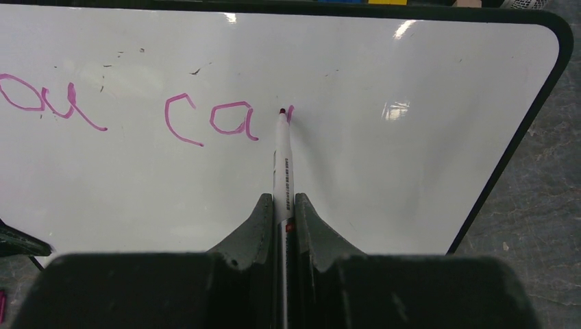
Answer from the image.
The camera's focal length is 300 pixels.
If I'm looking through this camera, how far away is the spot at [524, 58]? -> Estimated at 15.2 cm.
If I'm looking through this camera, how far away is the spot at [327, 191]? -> Estimated at 21.7 cm.
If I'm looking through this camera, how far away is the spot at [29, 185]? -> Estimated at 24.7 cm.
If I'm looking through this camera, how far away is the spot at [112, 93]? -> Estimated at 18.7 cm.
